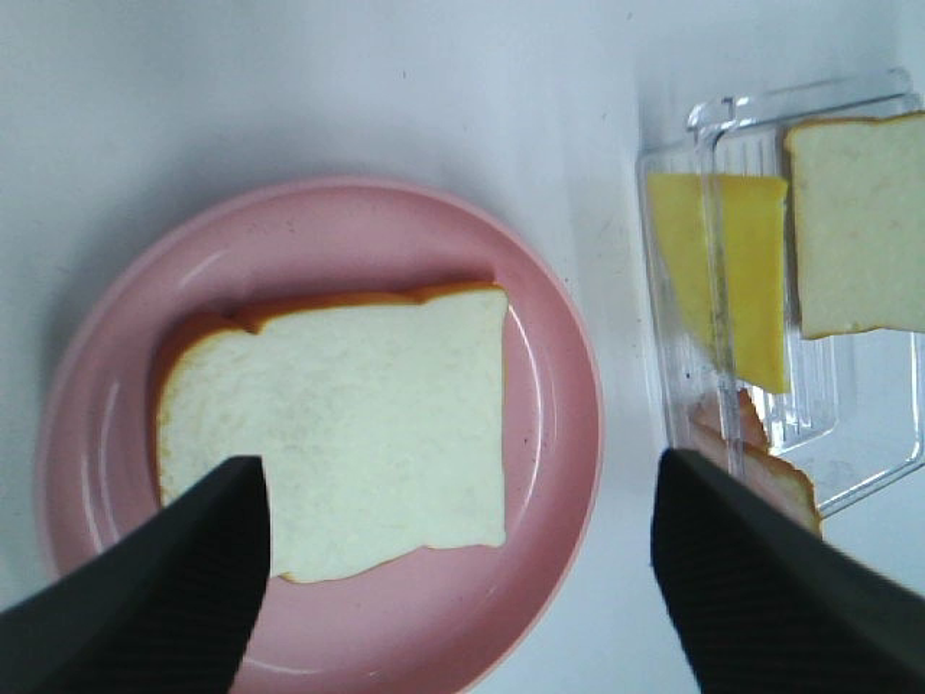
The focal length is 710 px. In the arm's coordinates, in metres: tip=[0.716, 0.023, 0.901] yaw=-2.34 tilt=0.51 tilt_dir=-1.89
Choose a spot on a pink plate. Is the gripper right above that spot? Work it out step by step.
Pink plate: pixel (419, 625)
Where the gripper would land: (266, 351)
Gap right in the image ~ 0.065 m
Gap up in the image ~ -0.125 m
Image right, in the arm's axes = (cos(yaw), sin(yaw)) = (cos(-2.34), sin(-2.34)) = (-0.696, -0.718)
Image up, in the arm's axes = (-sin(yaw), cos(yaw)) = (0.718, -0.696)
Move = gap right * image right + gap up * image up = 0.065 * (-0.696, -0.718) + (-0.125) * (0.718, -0.696) = (-0.135, 0.040) m
New position = tip + move = (0.716, 0.023) + (-0.135, 0.040) = (0.581, 0.063) m
Distance to move = sqrt((-0.135)**2 + 0.040**2) = 0.141 m
Lined up (within 0.02 m)? 0.141 >= 0.02, so no
